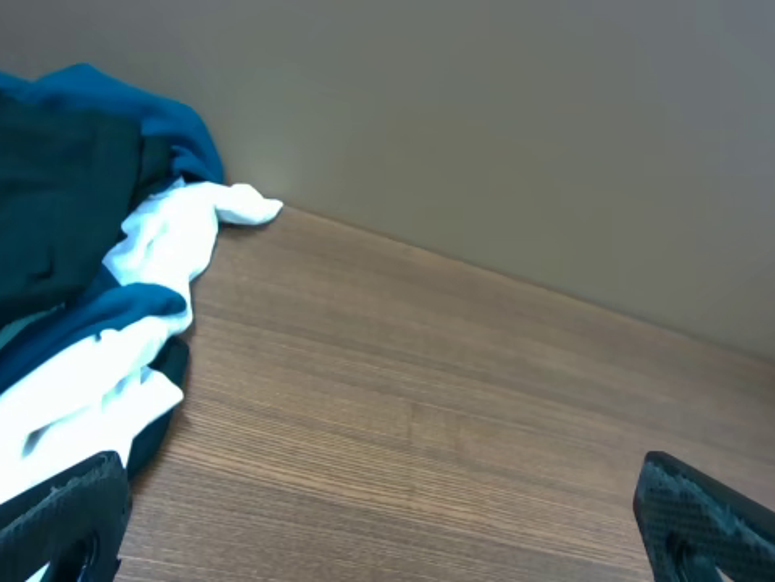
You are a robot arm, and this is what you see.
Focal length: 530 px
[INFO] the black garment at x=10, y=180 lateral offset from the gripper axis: 250mm to the left
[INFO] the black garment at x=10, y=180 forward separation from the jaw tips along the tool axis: 270mm
